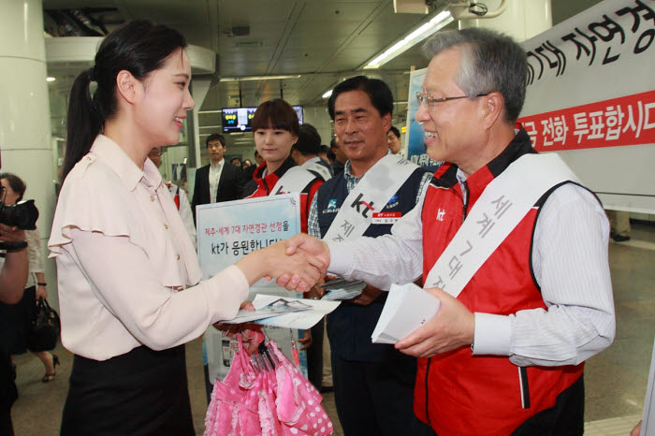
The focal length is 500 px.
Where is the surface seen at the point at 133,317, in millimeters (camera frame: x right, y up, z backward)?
(-446, -229, -1140)

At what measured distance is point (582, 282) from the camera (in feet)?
3.66

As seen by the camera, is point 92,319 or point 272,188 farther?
point 272,188

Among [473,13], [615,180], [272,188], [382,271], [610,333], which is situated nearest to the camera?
[610,333]

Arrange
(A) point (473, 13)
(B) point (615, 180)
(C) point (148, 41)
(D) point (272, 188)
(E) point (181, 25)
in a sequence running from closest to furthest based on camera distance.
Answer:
(C) point (148, 41), (B) point (615, 180), (D) point (272, 188), (A) point (473, 13), (E) point (181, 25)

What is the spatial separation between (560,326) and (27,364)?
4.83 metres

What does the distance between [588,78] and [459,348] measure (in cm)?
166

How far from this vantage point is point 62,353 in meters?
4.78

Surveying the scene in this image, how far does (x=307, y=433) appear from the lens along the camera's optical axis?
1357 millimetres

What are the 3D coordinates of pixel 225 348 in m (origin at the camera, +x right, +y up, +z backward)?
(-0.52, -0.66, -2.53)

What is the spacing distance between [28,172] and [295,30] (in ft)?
17.9

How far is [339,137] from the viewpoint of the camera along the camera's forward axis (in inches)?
95.3

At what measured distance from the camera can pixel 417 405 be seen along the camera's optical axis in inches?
61.1

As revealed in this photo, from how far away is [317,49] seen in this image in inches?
414

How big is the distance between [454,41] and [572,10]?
8.82m

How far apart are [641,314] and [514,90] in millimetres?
4689

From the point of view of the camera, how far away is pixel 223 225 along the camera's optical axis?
7.55ft

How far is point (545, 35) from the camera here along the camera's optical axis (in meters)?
2.63

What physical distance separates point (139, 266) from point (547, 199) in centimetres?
98

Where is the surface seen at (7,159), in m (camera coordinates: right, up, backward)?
(-3.20, 0.58, -4.96)

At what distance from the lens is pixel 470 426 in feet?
4.28

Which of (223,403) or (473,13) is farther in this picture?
(473,13)

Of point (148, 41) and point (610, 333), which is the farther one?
point (148, 41)
